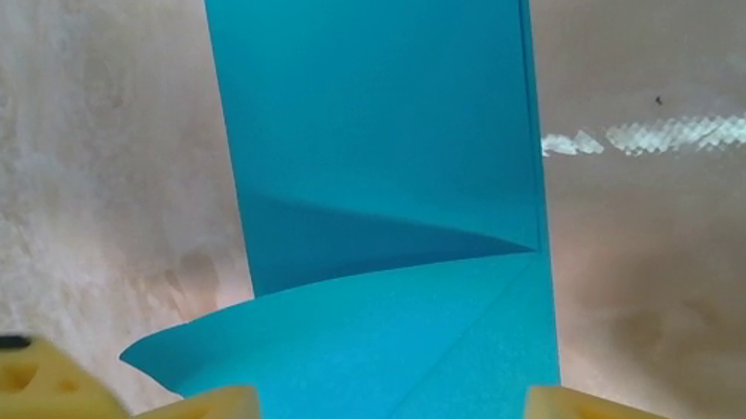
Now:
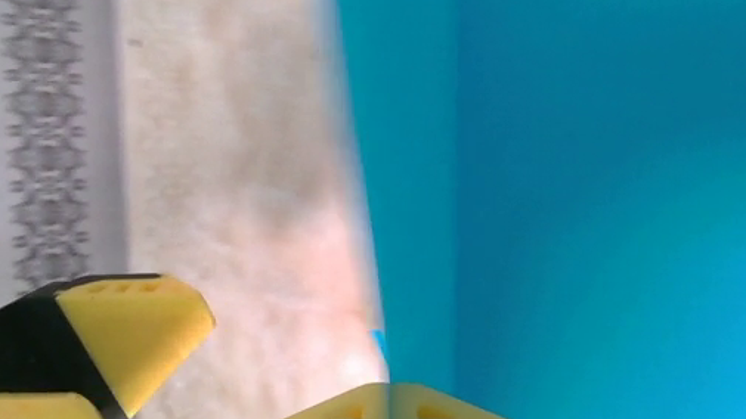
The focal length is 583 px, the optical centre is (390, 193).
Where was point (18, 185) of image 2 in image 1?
out of view
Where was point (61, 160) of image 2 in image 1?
out of view
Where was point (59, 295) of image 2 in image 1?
out of view
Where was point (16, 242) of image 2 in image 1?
out of view
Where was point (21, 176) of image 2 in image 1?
out of view
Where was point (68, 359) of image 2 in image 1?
out of view
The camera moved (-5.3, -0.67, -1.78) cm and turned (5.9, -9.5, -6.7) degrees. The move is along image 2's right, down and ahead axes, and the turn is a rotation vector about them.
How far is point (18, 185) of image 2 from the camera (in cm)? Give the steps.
Match in image 1: out of view, so can't triangulate
Depth ≈ 61.0 cm
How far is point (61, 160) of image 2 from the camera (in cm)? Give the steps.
Match in image 1: out of view, so can't triangulate
Depth ≈ 63.0 cm
